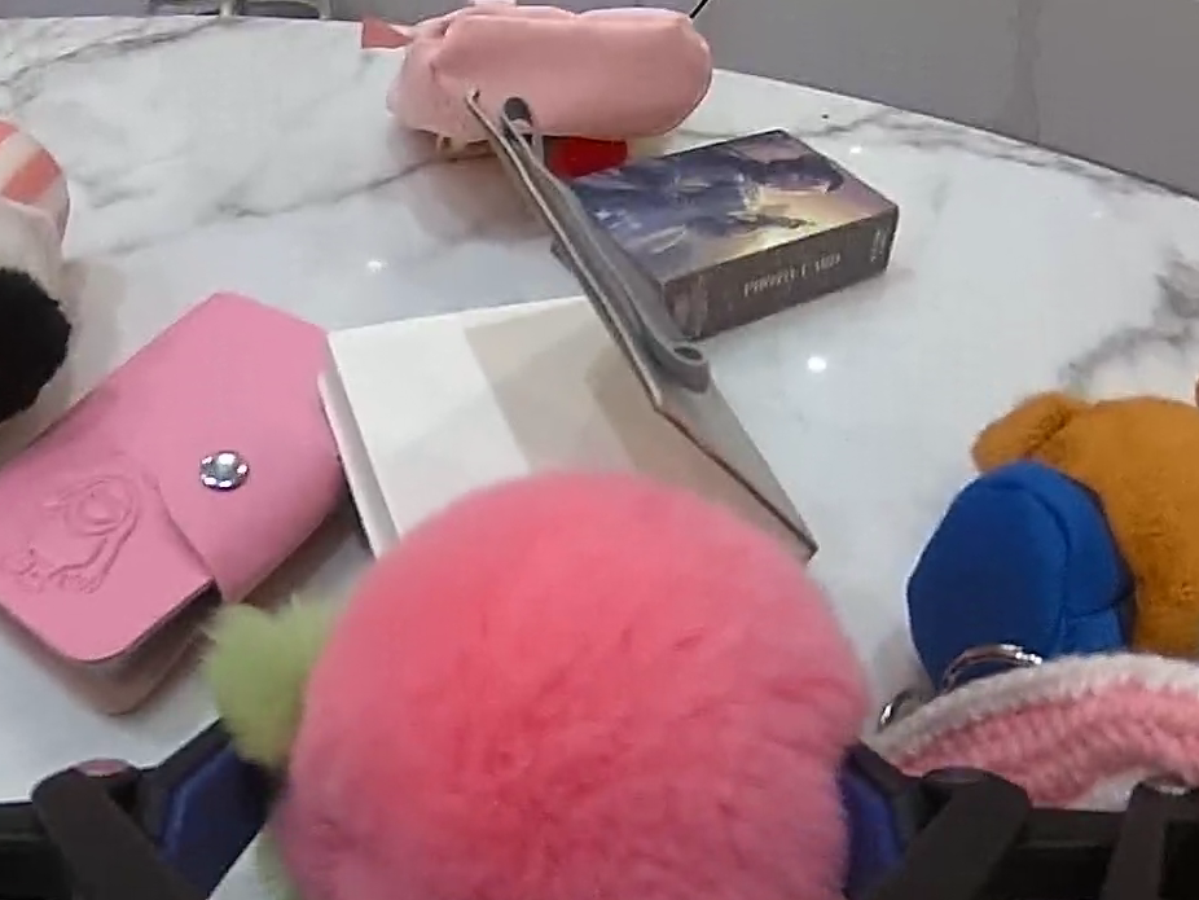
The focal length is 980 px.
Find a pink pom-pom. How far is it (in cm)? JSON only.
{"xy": [583, 720], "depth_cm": 9.9}
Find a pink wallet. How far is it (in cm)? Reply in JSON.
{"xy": [194, 469], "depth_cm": 19.6}
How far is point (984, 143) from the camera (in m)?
0.35
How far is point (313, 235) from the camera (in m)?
0.30
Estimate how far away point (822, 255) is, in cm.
26.2
